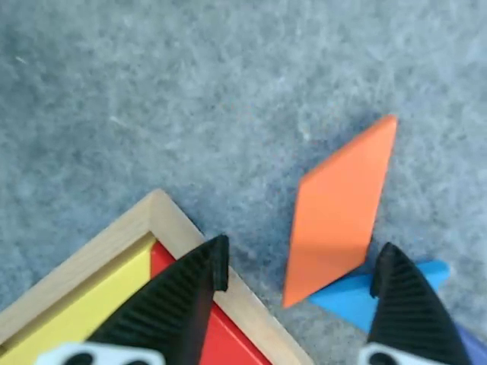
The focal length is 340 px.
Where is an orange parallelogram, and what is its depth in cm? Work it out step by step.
Location: (338, 194)
Edges: (297, 201), (374, 219)
Apparent size = √((374 − 297)² + (219 − 201)²) = 79 px
True size ≈ 2.5 cm
Distance from the camera = focal length × true size / apparent size = 340 × 2.5 / 79 = 10.8 cm
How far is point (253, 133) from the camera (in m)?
0.112
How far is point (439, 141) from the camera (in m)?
0.107
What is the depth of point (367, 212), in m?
0.107
